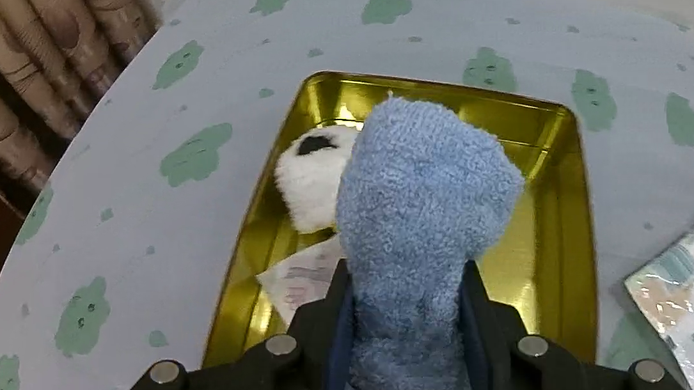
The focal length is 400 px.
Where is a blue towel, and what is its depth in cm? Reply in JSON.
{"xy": [428, 192], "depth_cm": 10.7}
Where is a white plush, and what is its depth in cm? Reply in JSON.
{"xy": [307, 178], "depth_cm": 20.9}
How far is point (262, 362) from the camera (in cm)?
7.0
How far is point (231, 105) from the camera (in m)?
0.302
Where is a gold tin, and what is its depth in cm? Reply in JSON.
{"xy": [538, 267], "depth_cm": 23.2}
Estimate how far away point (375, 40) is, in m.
0.343
